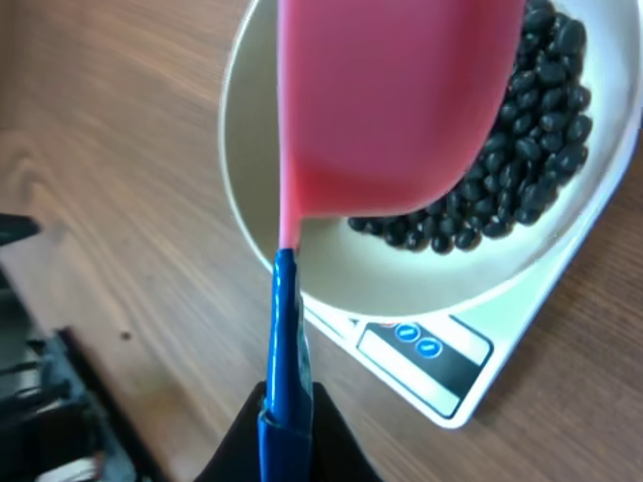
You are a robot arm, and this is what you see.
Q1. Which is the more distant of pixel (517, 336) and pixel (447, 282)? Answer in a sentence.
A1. Of the pair pixel (517, 336) and pixel (447, 282), the one farther out is pixel (517, 336).

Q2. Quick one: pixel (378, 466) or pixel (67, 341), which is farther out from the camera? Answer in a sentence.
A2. Of pixel (67, 341) and pixel (378, 466), the one sitting further away is pixel (67, 341).

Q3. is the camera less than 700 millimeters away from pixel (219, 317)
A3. Yep

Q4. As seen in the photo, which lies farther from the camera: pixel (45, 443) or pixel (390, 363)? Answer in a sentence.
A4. Of the two, pixel (45, 443) and pixel (390, 363), the farther is pixel (45, 443).

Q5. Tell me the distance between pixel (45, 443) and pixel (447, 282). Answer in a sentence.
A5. The segment joining pixel (45, 443) and pixel (447, 282) has a length of 449 millimeters.

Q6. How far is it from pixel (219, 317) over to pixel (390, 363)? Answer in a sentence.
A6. The distance of pixel (219, 317) from pixel (390, 363) is about 173 millimeters.

